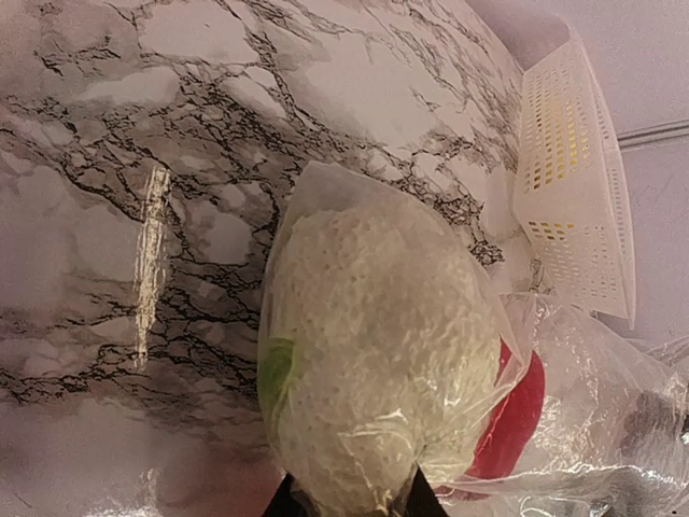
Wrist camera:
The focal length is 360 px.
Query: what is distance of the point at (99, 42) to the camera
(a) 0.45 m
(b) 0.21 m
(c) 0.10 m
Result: c
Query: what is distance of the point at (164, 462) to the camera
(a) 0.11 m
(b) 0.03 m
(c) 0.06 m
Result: a
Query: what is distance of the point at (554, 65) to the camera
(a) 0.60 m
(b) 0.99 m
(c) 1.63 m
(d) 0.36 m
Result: d
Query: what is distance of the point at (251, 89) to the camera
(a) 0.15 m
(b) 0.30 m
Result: a
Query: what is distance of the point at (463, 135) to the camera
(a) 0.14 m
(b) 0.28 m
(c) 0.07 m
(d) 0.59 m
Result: b
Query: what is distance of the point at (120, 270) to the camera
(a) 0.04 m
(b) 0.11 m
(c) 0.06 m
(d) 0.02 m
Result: b
